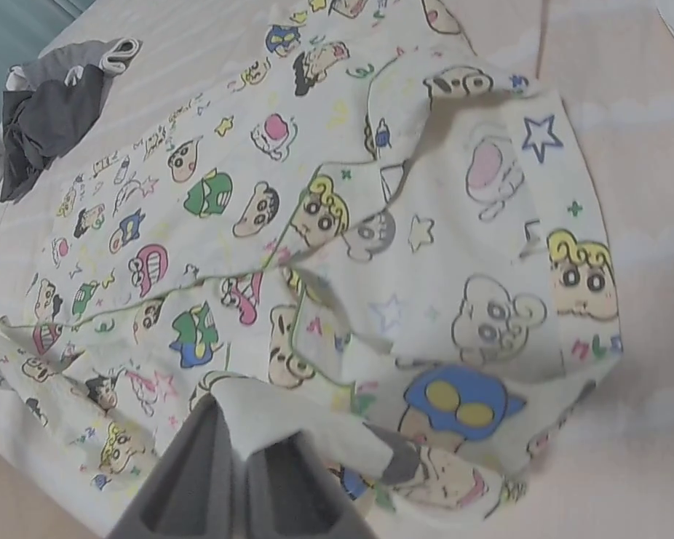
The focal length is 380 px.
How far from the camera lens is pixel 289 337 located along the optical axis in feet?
0.71

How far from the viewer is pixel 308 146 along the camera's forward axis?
0.902 ft

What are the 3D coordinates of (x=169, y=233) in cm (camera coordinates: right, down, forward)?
(-15.4, -3.1, 32.7)

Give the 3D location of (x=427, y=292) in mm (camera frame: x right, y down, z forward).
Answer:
(48, 12, 208)

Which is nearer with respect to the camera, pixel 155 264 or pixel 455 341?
pixel 455 341

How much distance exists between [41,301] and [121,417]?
0.795 ft

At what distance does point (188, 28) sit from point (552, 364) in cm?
63.2

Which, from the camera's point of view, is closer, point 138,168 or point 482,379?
point 482,379

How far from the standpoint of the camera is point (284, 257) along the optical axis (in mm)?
247

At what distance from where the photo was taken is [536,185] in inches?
7.92

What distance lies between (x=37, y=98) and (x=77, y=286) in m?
0.43

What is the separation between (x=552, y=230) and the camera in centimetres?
19.5

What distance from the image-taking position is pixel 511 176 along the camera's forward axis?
20.9 centimetres

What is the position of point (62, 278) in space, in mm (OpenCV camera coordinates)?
(-333, 24, 389)

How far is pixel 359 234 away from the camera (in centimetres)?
24.9

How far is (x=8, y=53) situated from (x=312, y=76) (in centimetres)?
205.7

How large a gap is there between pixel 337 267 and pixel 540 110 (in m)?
0.15

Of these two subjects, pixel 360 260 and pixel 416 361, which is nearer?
pixel 416 361

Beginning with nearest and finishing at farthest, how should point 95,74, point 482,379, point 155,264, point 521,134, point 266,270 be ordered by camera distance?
1. point 482,379
2. point 521,134
3. point 266,270
4. point 155,264
5. point 95,74

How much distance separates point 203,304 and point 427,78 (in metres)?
0.22

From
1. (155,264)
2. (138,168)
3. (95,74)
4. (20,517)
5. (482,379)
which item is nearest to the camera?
(482,379)

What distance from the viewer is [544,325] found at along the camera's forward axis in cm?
19.0

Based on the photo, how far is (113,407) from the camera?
0.28 meters
